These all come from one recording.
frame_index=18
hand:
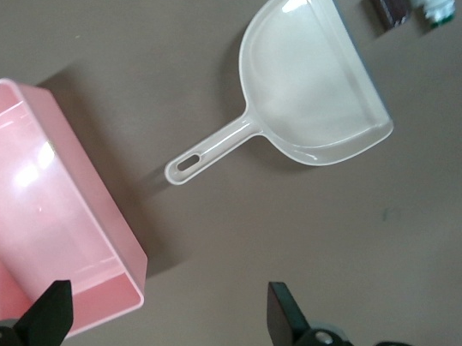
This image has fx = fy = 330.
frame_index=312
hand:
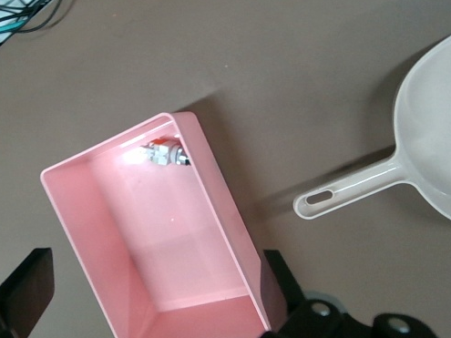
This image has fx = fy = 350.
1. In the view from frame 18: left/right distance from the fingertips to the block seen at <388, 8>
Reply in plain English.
About 25.5 centimeters to the right.
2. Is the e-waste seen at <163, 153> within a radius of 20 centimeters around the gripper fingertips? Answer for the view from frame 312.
Nope.
